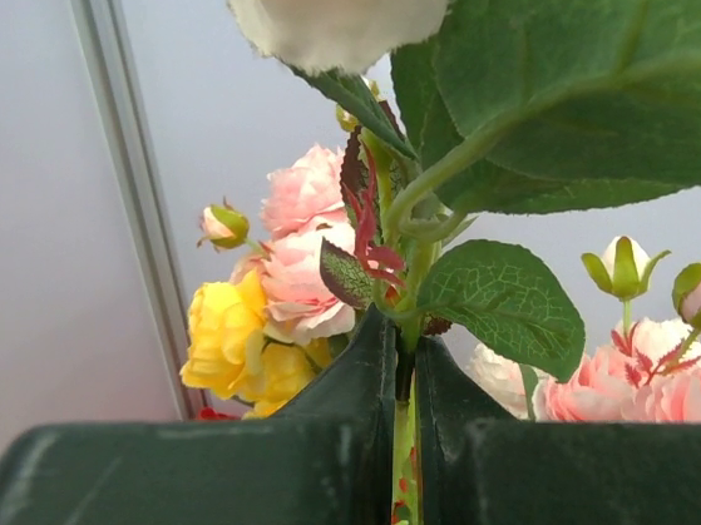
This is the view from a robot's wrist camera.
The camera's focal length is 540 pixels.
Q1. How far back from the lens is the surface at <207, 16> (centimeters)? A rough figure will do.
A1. 54 cm

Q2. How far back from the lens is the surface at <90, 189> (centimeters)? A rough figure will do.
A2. 57 cm

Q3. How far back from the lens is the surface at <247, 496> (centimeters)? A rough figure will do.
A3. 3 cm

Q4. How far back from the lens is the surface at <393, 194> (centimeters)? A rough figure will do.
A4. 11 cm

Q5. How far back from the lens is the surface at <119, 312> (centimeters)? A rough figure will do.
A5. 62 cm

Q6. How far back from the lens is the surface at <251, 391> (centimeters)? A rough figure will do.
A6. 27 cm

